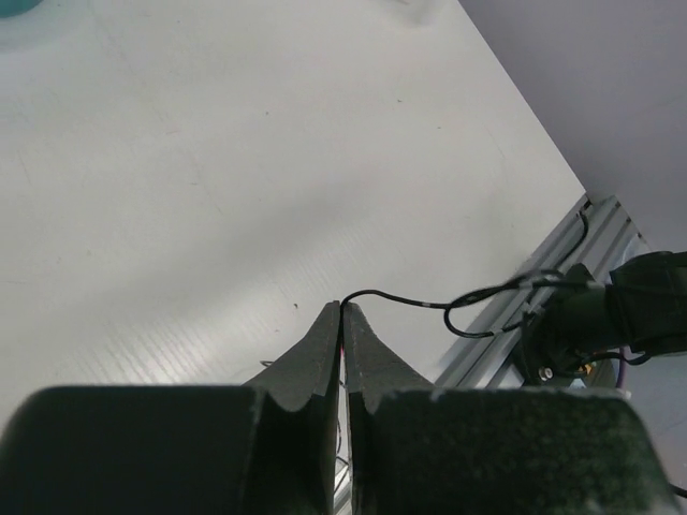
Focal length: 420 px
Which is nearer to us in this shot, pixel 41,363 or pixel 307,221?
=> Pixel 41,363.
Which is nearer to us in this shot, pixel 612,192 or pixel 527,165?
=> Pixel 527,165.
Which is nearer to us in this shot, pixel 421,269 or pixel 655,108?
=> Pixel 421,269.
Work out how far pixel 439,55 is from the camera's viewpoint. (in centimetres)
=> 53.2 cm.
